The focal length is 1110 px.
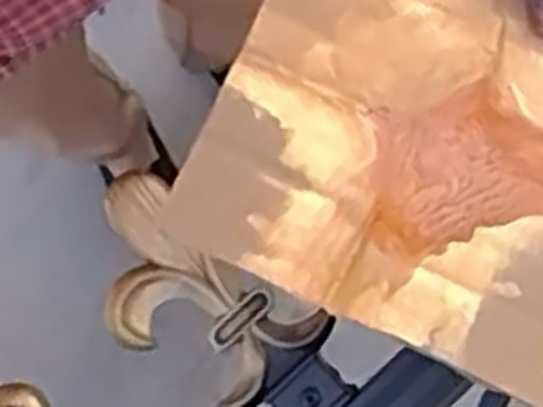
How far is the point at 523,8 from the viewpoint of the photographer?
1.104 feet

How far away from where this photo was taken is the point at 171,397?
1235 mm

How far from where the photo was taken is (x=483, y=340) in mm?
335

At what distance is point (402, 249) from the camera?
33.9 cm

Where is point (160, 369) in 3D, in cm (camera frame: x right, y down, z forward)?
(-11.7, 17.7, 124.1)

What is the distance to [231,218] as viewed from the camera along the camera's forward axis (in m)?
0.340

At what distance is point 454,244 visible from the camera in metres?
0.338

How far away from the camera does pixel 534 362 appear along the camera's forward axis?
332 mm

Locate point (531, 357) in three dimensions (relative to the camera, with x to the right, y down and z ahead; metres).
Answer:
(0.078, 0.046, 0.332)

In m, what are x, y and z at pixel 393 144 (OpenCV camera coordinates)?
(0.038, -0.018, 0.342)

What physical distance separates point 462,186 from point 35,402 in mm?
253

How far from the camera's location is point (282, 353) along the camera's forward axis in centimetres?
49.9

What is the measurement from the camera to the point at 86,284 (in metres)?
1.259

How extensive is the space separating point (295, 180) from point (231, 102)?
1.22 inches

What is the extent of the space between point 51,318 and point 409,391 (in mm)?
819
